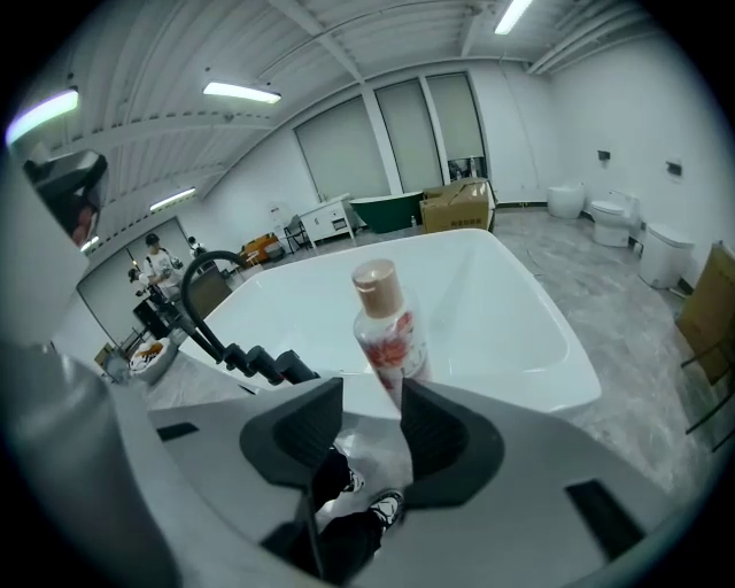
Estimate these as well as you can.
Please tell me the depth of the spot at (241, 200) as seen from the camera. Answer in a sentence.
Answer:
Along the camera's viewing axis, the spot at (241, 200) is 392 cm out.
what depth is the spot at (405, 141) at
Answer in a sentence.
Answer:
The depth of the spot at (405, 141) is 270 cm.
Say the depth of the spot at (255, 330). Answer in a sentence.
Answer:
The spot at (255, 330) appears at a camera distance of 106 cm.
